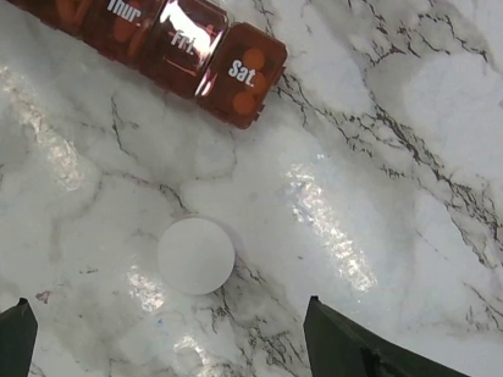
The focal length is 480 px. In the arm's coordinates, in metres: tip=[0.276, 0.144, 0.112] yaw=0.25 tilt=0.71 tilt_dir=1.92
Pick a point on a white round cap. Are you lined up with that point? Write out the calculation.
White round cap: at (195, 255)
Where the gripper would land if lowered vertically: (191, 263)
Gap right in the image: about 0.002 m
Gap up in the image: about 0.004 m
Image right, in the arm's axes = (cos(yaw), sin(yaw)) = (cos(0.25), sin(0.25)) = (0.969, 0.247)
Image up, in the arm's axes = (-sin(yaw), cos(yaw)) = (-0.247, 0.969)
Move = gap right * image right + gap up * image up = 0.002 * (0.969, 0.247) + 0.004 * (-0.247, 0.969) = (0.001, 0.004) m
New position = tip + move = (0.276, 0.144) + (0.001, 0.004) = (0.277, 0.148) m
Length of the move = sqrt(0.001^2 + 0.004^2) = 0.004 m
Lined up (within 0.02 m)? 0.004 < 0.02, so yes
